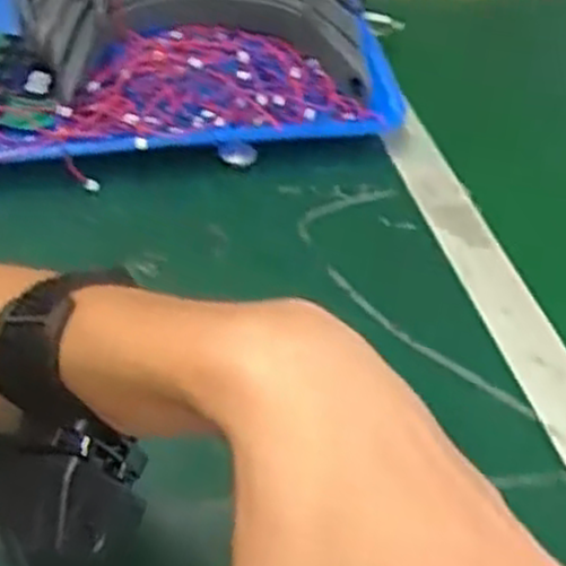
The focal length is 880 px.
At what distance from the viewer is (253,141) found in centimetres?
60.7

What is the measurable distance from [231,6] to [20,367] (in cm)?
45.1

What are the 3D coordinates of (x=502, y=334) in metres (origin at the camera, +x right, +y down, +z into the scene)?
(0.125, 0.029, 0.511)

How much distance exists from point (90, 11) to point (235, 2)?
0.408 feet

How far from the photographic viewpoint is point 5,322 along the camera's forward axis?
30.0cm

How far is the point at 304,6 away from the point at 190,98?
0.423ft

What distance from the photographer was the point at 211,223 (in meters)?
0.572

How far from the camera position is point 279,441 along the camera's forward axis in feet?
0.746

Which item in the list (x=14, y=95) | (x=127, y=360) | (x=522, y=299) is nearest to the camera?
(x=127, y=360)

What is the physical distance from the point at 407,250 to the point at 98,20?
0.270m

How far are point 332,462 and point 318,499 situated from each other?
10 millimetres

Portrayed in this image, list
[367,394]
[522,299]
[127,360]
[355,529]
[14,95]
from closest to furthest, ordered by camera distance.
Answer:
[355,529]
[367,394]
[127,360]
[522,299]
[14,95]

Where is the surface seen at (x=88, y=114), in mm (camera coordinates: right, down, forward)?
(-132, -114, 585)

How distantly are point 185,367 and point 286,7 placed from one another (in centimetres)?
48.6

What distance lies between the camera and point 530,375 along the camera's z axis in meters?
0.493

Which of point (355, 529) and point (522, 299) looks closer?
point (355, 529)

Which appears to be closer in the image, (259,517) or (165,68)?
(259,517)

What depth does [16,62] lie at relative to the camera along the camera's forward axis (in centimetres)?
61.2

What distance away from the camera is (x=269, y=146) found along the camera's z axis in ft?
2.010

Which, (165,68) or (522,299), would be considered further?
(165,68)

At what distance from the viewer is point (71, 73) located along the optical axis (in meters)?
0.592

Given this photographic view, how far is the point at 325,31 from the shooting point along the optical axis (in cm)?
65.9

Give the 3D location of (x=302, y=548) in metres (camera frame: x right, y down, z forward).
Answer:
(0.005, 0.065, 0.219)
